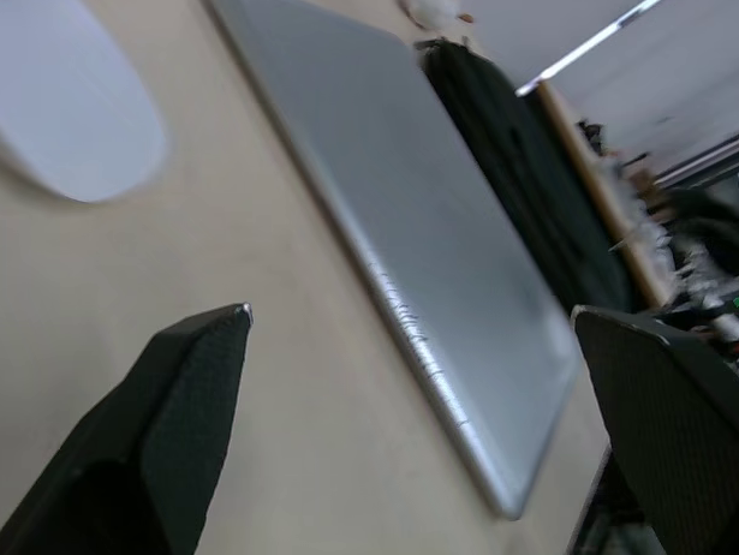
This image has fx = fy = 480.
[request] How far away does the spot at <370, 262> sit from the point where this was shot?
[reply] 23.0 centimeters.
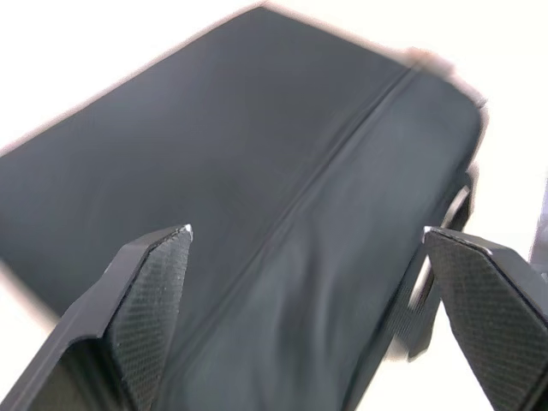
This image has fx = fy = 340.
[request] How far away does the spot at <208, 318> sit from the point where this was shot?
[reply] 21.1 centimeters.
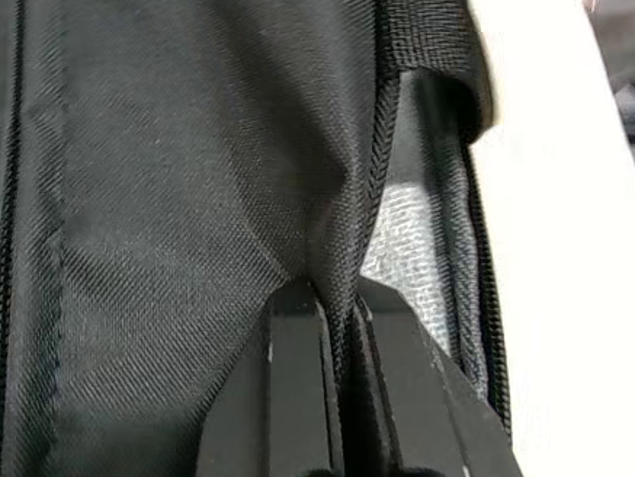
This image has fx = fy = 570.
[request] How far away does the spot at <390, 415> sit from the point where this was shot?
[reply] 6.5 centimeters.
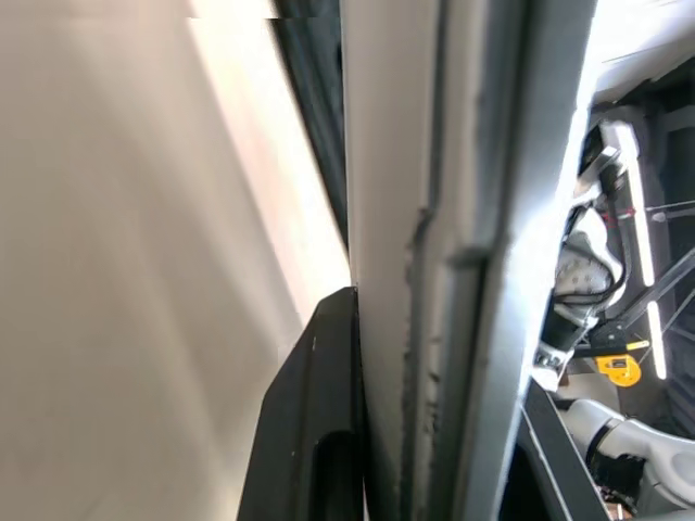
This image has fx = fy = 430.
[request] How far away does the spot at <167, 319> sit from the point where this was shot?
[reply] 16.1 centimeters.
